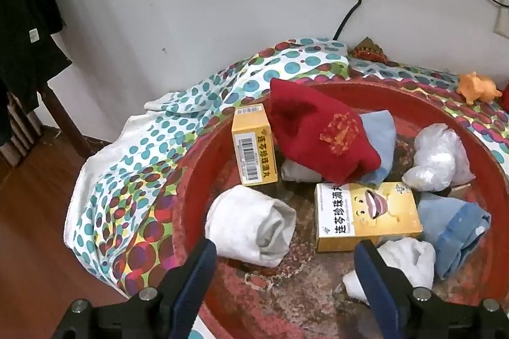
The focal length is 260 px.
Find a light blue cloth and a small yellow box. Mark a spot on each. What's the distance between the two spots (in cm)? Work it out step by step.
Light blue cloth: at (381, 136), depth ≈ 23.8 cm
Small yellow box: at (254, 146), depth ≈ 20.1 cm
Difference across the image ≈ 12.0 cm
Depth difference = 23.8 - 20.1 = 3.7 cm
Straight-line distance = √(difference across the image² + depth difference²) = √(12.0² + 3.7²) = 12.6 cm
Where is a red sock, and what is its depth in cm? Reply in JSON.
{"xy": [322, 134], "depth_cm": 18.7}
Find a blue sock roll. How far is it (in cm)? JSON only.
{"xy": [453, 229], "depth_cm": 16.3}
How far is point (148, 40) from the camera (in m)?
0.567
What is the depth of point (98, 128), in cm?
109.4
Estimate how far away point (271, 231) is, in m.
0.179
